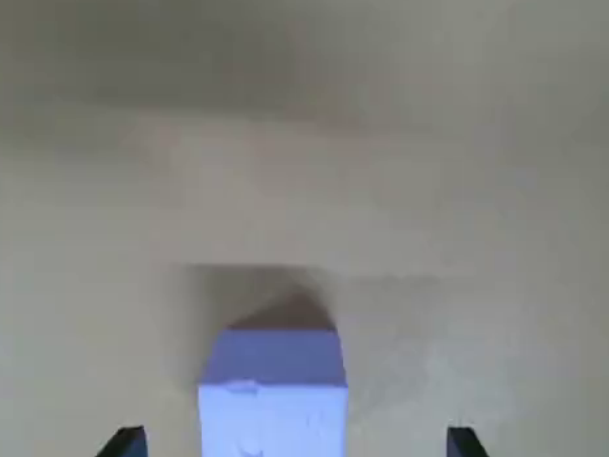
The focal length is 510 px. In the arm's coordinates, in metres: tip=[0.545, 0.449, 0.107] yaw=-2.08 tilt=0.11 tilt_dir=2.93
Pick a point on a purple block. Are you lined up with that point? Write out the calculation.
Purple block: at (273, 388)
Where the gripper would land: (306, 318)
Error right in the picture ~ -0.013 m
Error up in the picture ~ -0.006 m
Picture right, in the arm's axes = (cos(yaw), sin(yaw)) = (cos(-2.08), sin(-2.08)) = (-0.487, -0.873)
Picture up, in the arm's axes = (-sin(yaw), cos(yaw)) = (0.873, -0.487)
Move = error right * picture right + error up * picture up = -0.013 * (-0.487, -0.873) + (-0.006) * (0.873, -0.487) = (0.001, 0.014) m
Goal = tip + move = (0.545, 0.449) + (0.001, 0.014) = (0.546, 0.463) m
Length of the move = sqrt(0.001**2 + 0.014**2) = 0.014 m
Lined up (within 0.02 m)? 0.014 < 0.02, so yes
